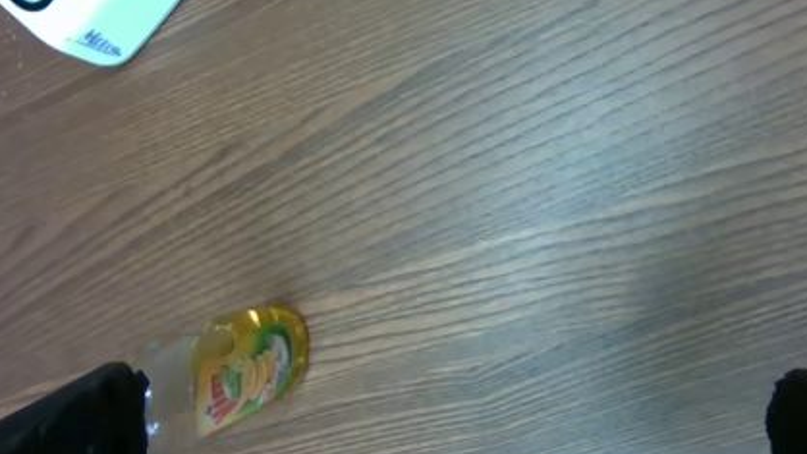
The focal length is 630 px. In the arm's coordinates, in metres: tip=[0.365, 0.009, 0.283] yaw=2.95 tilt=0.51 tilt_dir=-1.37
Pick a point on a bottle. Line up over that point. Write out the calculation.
Bottle: at (222, 369)
Going straight down, the gripper lands at: (576, 248)
Gap right in the image ≈ -0.182 m
Gap up in the image ≈ -0.062 m
Image right, in the arm's axes = (cos(yaw), sin(yaw)) = (cos(2.95), sin(2.95)) = (-0.982, 0.190)
Image up, in the arm's axes = (-sin(yaw), cos(yaw)) = (-0.190, -0.982)
Move = gap right × image right + gap up × image up = -0.182 × (-0.982, 0.190) + (-0.062) × (-0.190, -0.982) = (0.191, 0.026) m
Target = tip + move = (0.365, 0.009) + (0.191, 0.026) = (0.556, 0.035) m
Distance to move = √(0.191² + 0.026²) = 0.193 m
Lined up before moving (within 0.02 m)? 0.193 ≥ 0.02, so no
